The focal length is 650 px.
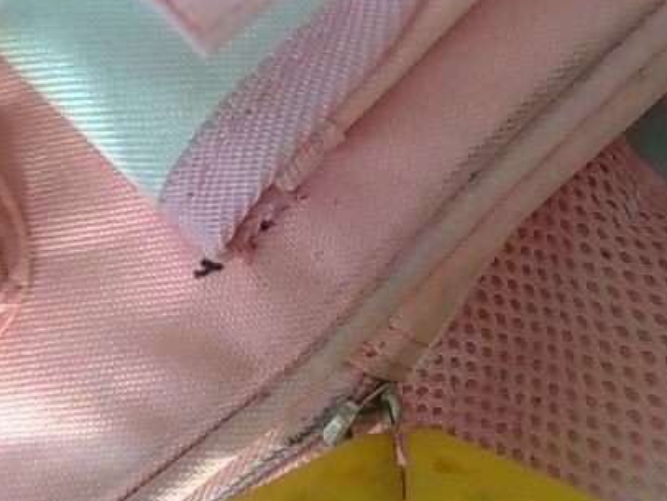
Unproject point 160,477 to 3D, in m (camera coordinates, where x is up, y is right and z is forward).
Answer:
(-0.038, -0.029, 0.112)

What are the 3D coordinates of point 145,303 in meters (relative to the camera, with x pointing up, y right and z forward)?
(-0.009, -0.033, 0.118)

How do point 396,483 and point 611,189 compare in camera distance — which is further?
point 611,189

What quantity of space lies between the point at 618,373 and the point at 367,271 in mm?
50

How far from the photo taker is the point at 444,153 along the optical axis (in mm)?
101

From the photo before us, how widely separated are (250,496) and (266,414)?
0.119 ft

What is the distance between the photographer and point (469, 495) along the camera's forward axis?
0.233ft

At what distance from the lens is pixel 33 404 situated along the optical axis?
121 mm

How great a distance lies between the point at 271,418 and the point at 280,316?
0.056ft

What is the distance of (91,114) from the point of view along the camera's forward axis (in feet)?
0.358

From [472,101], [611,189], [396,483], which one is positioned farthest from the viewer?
[611,189]

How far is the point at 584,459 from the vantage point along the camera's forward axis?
0.361ft

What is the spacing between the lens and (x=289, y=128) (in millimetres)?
100

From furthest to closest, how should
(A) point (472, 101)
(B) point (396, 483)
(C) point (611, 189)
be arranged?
1. (C) point (611, 189)
2. (A) point (472, 101)
3. (B) point (396, 483)

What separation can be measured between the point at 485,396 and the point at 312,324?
1.47 inches

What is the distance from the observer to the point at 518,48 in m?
0.101

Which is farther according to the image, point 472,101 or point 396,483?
point 472,101

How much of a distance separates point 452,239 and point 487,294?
0.023m

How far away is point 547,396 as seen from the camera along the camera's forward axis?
0.381 feet

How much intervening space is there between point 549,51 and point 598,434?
66 mm

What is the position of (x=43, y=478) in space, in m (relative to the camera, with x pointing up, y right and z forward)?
(-0.040, -0.051, 0.120)

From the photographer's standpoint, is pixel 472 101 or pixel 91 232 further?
pixel 91 232

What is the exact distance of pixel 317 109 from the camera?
0.326 ft
